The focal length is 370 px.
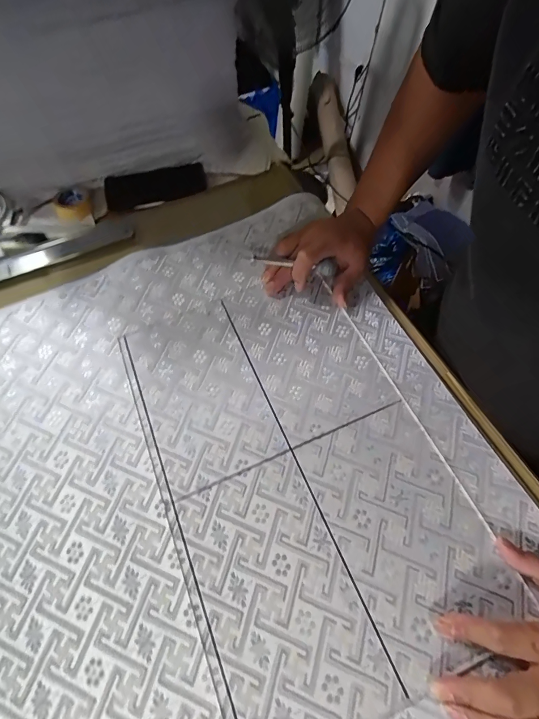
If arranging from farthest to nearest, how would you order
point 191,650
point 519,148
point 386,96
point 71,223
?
point 386,96, point 71,223, point 191,650, point 519,148

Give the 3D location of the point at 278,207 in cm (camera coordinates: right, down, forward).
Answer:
(1.3, -22.5, 54.6)

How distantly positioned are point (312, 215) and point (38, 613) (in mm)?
551

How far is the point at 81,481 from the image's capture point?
0.366 metres

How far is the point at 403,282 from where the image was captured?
57.86 inches

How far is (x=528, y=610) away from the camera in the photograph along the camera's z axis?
0.309 metres

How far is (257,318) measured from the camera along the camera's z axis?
45.7 centimetres

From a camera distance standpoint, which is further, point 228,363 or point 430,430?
point 228,363

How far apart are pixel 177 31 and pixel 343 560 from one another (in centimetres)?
67.1

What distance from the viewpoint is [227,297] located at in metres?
0.475

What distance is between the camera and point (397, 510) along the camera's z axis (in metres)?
0.345

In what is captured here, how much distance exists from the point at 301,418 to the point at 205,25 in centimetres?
54.2

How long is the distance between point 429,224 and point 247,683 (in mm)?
1550

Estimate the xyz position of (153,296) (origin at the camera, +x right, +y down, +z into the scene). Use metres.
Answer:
(-0.149, -0.081, 0.475)

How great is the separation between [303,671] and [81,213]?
0.637 metres

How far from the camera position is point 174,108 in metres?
0.591

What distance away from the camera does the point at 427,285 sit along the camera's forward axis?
1449 mm

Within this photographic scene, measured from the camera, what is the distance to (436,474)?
36.0 centimetres

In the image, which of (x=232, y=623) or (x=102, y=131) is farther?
(x=102, y=131)

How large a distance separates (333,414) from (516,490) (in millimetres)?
185

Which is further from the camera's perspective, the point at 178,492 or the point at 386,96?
the point at 386,96

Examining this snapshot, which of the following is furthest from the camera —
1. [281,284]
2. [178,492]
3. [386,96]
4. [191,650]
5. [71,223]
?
[386,96]

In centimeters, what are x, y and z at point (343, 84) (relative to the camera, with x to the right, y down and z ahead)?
(39.2, -144.9, 194.2)
